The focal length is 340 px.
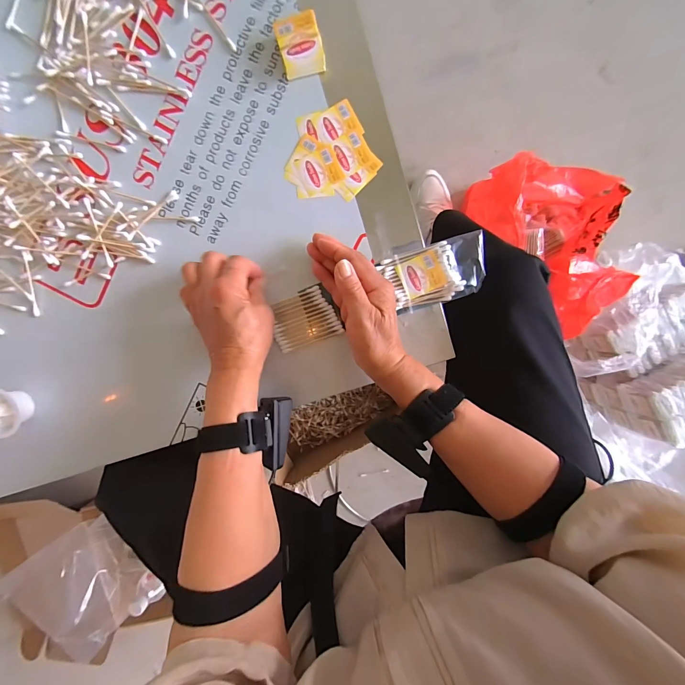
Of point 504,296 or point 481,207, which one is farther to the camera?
point 481,207

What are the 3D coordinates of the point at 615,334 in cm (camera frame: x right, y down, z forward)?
(53.4, -1.5, 65.7)

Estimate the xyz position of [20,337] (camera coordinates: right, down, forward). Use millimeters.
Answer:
(-366, -5, 382)

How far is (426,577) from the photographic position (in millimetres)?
278

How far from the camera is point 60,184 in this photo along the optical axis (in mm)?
359

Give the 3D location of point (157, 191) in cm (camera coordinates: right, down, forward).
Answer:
(-20.0, -16.3, 36.2)

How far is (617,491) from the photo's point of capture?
0.23 meters

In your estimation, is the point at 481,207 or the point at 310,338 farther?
the point at 481,207

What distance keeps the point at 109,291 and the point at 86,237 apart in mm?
59

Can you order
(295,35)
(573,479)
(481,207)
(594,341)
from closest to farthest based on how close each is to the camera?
(573,479)
(295,35)
(481,207)
(594,341)

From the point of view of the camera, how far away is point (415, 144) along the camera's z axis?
792mm

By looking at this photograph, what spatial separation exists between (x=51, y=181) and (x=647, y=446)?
3.657 feet

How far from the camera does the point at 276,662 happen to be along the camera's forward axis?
22.6 centimetres

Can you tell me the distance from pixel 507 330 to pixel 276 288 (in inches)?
9.84

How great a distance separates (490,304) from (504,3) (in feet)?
2.71

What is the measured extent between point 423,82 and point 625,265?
2.026 ft

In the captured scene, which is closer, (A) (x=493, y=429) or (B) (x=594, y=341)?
(A) (x=493, y=429)

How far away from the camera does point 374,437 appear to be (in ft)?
1.08

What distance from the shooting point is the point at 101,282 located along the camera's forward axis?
0.38 m

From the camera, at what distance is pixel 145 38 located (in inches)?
13.56

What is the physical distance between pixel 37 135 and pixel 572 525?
23.90 inches

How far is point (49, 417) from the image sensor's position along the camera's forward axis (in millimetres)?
395

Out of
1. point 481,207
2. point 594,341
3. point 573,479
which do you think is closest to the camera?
point 573,479
